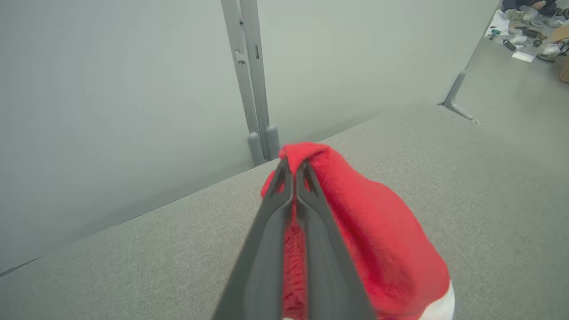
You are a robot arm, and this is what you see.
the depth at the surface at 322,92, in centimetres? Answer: 72.4 cm
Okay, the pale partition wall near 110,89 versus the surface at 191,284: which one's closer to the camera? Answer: the surface at 191,284
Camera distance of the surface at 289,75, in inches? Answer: 24.7 in
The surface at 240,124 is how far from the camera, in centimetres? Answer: 65.6 cm
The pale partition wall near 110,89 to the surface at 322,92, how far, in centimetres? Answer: 56.9 cm
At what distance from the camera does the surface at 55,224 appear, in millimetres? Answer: 562 mm
